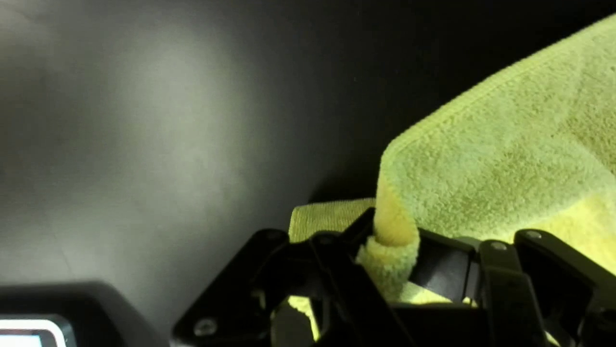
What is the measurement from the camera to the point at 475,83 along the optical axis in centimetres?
21.8

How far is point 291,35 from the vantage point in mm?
226

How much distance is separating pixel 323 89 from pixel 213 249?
172 millimetres

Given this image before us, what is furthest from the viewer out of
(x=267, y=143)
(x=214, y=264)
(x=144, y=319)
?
(x=144, y=319)

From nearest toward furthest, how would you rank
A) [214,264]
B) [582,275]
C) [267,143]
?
[582,275], [267,143], [214,264]

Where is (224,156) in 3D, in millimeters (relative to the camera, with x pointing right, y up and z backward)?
(-65, 14, -272)

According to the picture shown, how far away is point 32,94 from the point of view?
28.2cm

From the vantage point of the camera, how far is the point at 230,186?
0.282 meters

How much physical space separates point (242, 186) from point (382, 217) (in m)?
0.168

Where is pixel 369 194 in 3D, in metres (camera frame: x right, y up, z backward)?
(0.044, -0.015, -0.262)

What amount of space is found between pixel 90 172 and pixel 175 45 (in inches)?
5.62

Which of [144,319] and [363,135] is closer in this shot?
[363,135]

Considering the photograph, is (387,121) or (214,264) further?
(214,264)

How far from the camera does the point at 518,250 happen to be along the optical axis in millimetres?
116

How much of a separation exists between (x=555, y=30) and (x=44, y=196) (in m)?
0.415

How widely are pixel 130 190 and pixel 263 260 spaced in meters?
0.240

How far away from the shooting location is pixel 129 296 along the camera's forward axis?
359mm

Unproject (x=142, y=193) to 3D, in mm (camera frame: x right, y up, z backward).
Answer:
(-143, -15, -302)

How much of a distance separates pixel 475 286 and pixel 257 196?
20.6 cm

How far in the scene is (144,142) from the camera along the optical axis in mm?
280

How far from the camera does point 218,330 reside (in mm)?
84

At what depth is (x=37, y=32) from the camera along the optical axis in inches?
10.20

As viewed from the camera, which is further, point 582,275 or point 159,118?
point 159,118
